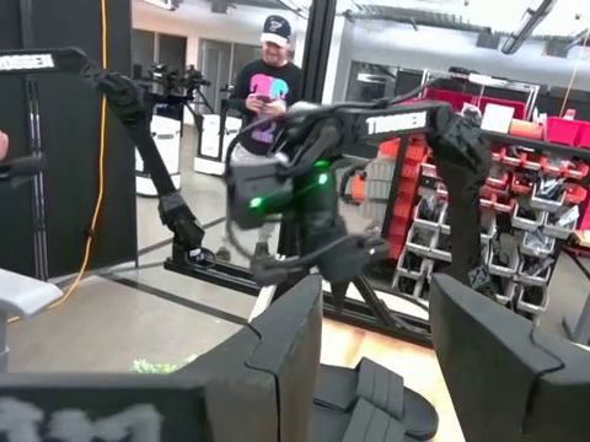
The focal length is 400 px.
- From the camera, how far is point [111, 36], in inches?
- 88.5 in
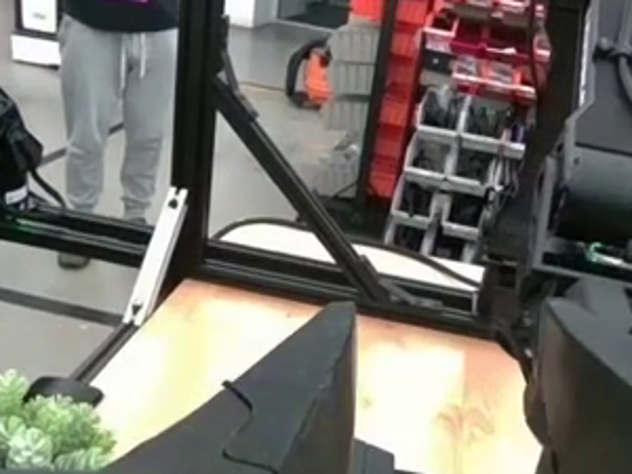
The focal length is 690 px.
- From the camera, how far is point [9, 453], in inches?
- 13.6 in
